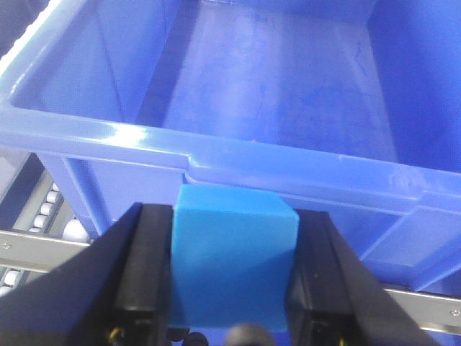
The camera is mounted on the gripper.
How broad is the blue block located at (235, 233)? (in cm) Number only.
3.3

